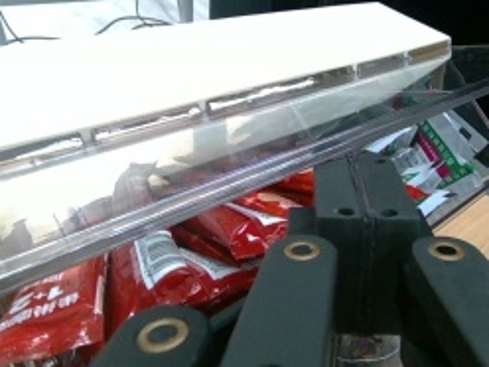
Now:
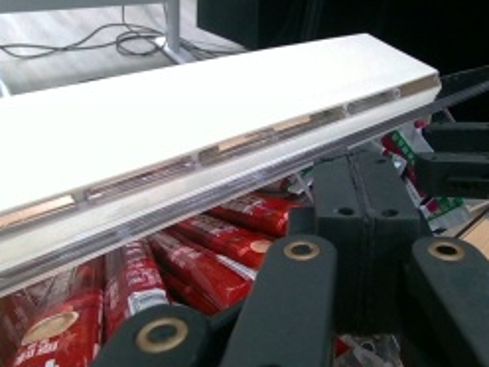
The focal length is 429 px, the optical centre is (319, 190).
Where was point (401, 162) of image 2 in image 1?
[411, 127]
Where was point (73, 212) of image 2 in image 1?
[81, 156]
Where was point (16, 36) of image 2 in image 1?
[34, 30]
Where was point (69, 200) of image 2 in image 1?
[76, 142]
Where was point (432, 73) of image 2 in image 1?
[444, 41]
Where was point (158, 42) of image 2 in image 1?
hidden
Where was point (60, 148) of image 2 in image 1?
[67, 93]
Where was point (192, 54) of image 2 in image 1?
hidden
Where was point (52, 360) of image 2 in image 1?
[56, 287]
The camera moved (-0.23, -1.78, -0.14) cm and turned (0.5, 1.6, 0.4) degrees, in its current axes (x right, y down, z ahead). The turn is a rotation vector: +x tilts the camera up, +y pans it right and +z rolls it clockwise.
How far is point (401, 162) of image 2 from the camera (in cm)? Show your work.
In image 1: (411, 127)
Lens distortion: small
With the camera's turn undone = (411, 127) rotated by (-0.5, -1.6, -0.4) degrees = (398, 131)
Parallax in y = 131 - 162 = -31 px
Pixels from centre = 131 - 190 = -59 px
Depth = (focal length × move down - pixels from centre × move ahead) / parallax = (429 × (-1.78) - (-59) × (-0.14)) / (-31) = (-763.62 - 8.26) / (-31) = -771.88 / (-31) = 24.9 cm
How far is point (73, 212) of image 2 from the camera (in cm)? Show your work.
In image 1: (81, 156)
Lens distortion: small
With the camera's turn undone = (81, 156) rotated by (-0.5, -1.6, -0.4) degrees = (65, 161)
Parallax in y = 161 - 212 = -51 px
Pixels from centre = 161 - 190 = -29 px
Depth = (focal length × move down - pixels from centre × move ahead) / parallax = (429 × (-1.78) - (-29) × (-0.14)) / (-51) = (-763.62 - 4.06) / (-51) = -767.68 / (-51) = 15.1 cm
